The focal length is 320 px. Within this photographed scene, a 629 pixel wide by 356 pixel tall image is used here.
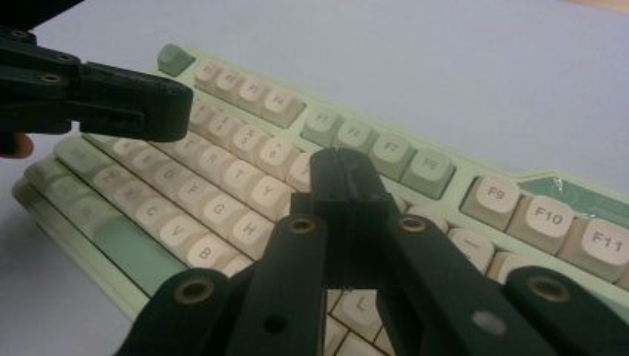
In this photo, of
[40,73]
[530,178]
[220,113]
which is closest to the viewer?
[40,73]

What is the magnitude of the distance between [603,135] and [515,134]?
0.046m

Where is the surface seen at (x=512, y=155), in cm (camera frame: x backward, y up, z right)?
(-18.4, 1.3, 11.4)

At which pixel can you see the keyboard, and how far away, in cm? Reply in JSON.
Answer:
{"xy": [447, 153], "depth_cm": 14.1}

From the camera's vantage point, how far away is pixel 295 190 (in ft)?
0.497

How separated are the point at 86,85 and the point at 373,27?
0.220 m

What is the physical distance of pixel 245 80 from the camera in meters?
0.188

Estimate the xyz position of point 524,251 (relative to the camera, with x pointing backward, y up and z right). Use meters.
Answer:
(-0.122, -0.028, 0.080)

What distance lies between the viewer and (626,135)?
0.595 feet

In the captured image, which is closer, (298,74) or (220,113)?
(220,113)

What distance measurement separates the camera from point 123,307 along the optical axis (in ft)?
0.454

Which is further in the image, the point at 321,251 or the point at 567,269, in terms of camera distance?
the point at 567,269

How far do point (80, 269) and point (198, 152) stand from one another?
90 millimetres

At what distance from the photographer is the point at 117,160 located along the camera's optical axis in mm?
179

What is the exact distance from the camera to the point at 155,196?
0.159 metres

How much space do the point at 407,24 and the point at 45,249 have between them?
0.295m

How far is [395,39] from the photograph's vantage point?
0.255m

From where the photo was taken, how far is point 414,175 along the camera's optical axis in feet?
0.459
